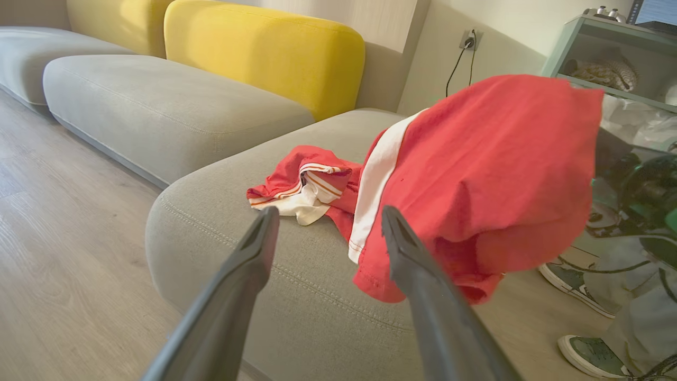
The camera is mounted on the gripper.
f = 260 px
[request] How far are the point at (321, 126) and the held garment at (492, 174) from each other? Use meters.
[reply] approximately 0.716 meters
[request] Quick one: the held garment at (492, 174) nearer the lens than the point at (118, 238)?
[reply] yes
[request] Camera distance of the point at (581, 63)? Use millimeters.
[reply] approximately 991 millimeters
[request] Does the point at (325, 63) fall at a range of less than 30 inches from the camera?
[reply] no
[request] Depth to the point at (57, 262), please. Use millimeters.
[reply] approximately 632 millimeters
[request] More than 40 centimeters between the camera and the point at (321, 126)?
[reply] yes
